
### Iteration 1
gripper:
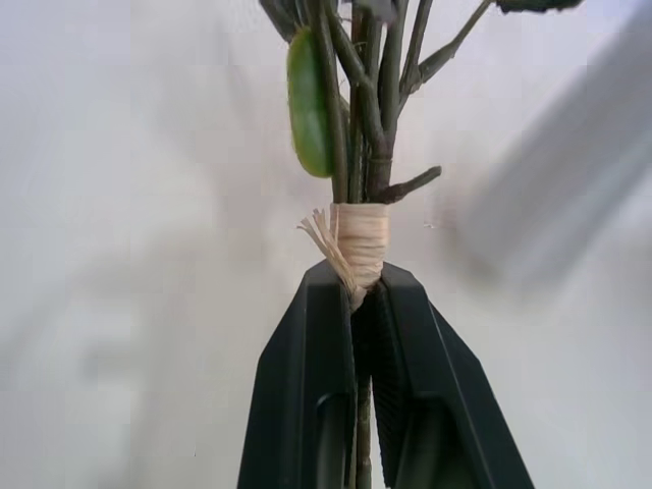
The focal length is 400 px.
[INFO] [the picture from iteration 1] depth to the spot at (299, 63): 80 mm

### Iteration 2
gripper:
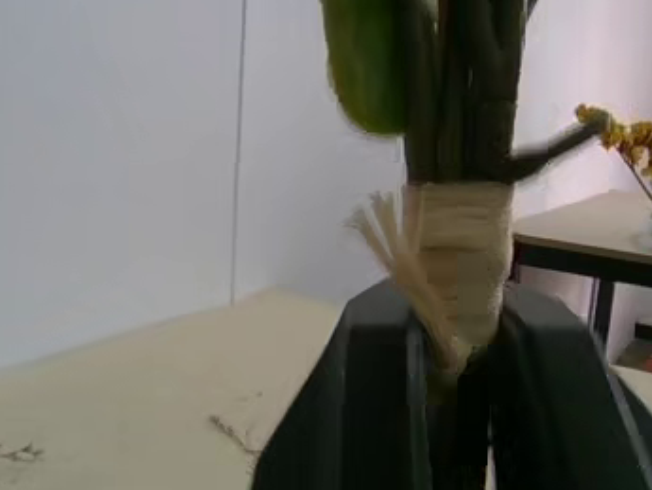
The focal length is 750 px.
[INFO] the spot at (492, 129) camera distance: 82 mm
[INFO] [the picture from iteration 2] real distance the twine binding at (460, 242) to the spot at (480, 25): 23 mm
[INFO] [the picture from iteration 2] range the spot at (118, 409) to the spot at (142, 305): 176 mm
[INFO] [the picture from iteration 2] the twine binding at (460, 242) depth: 80 mm
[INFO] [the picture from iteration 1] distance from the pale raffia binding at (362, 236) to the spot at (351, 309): 15 mm
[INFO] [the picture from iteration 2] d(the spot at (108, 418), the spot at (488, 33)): 488 mm
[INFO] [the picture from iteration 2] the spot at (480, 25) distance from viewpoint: 79 mm
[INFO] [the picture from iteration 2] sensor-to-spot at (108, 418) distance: 517 mm
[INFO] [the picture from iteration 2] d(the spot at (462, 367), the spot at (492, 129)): 26 mm
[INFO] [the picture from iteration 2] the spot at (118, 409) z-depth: 532 mm
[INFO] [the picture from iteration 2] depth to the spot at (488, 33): 79 mm
